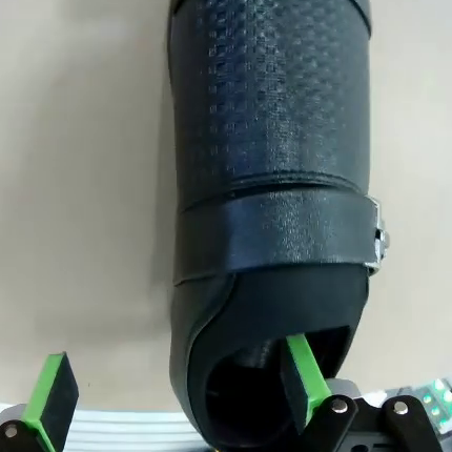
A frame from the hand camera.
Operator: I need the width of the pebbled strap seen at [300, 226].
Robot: 20 millimetres
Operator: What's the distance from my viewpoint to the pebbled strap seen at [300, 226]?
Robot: 100 millimetres
